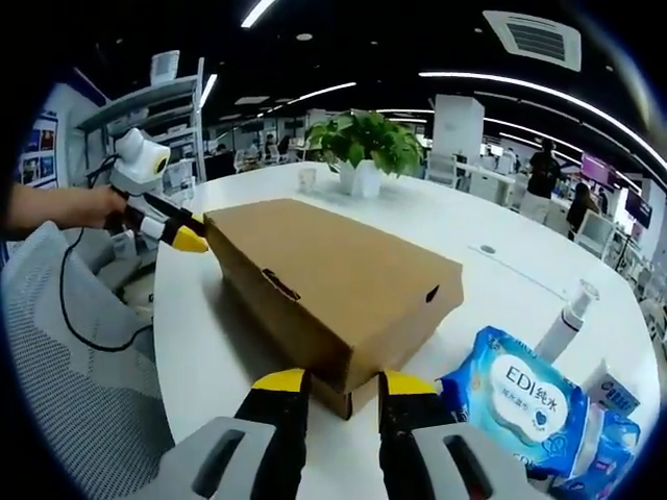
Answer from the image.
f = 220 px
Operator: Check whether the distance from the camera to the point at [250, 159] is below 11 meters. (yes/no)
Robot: yes
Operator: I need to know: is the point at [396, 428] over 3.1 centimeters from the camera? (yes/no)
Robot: yes
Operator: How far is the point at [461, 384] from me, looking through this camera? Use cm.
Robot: ~13.5 centimeters
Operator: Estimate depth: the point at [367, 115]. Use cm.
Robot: ~51.1 centimeters
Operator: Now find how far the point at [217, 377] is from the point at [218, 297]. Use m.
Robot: ~0.134 meters
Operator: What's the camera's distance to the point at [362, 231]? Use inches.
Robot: ~8.2 inches
